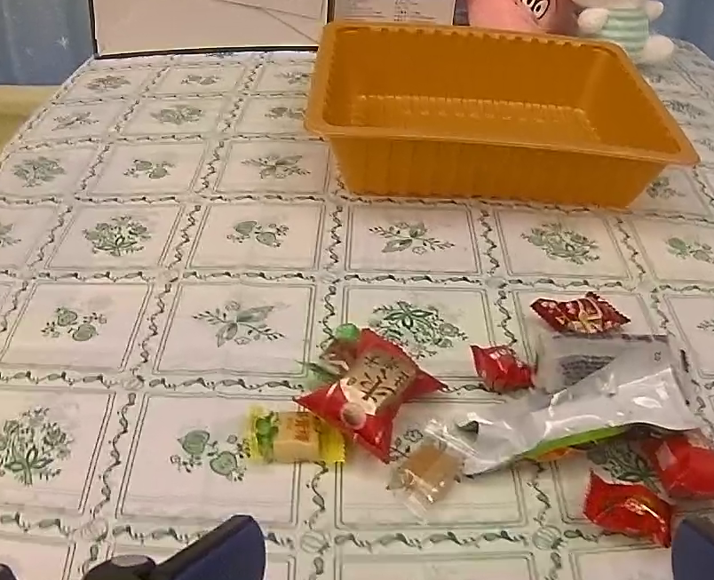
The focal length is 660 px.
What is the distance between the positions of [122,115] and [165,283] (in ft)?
0.818

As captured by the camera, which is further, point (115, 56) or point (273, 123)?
point (115, 56)

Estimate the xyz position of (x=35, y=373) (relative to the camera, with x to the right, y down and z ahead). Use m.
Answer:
(-0.181, 0.041, 0.337)

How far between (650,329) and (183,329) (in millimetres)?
271

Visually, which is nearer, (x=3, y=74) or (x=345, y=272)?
(x=345, y=272)

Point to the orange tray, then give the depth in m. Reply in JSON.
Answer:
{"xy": [496, 108], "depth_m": 0.575}

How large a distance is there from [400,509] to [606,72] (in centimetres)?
45.0

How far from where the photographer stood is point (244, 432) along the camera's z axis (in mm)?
311

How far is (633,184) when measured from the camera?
1.448 feet

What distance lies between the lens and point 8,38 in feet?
3.820

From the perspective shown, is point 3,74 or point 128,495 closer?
point 128,495

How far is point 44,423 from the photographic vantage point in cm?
31.3

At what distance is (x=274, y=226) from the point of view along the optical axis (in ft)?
1.442

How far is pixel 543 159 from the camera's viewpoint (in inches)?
16.86

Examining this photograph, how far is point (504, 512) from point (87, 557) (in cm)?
18.8

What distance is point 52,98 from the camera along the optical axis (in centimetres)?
61.0

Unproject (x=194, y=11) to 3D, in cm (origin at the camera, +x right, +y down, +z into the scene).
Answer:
(-18.3, -30.1, 66.3)

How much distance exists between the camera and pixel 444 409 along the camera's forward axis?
322 mm
